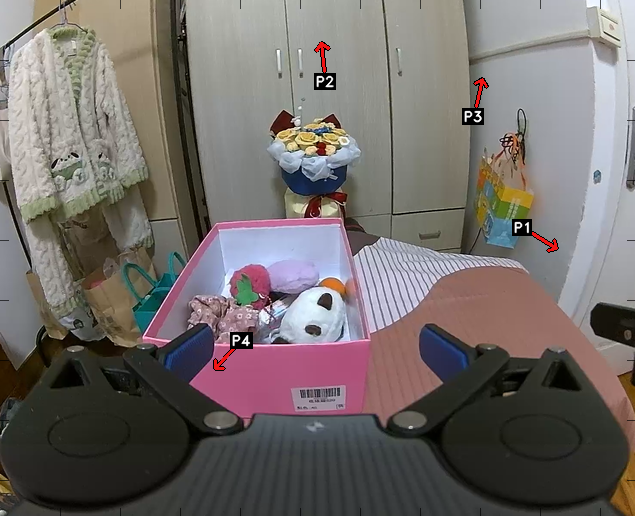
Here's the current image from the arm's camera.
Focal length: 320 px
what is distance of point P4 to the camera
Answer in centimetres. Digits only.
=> 26.7
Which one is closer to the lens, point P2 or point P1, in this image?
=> point P1
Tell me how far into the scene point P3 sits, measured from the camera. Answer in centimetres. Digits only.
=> 101.0
